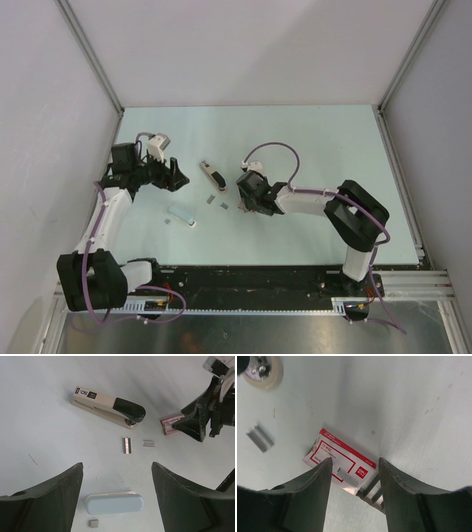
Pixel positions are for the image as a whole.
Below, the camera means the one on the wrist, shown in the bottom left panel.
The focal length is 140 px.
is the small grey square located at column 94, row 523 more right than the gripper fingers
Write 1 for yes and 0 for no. 0
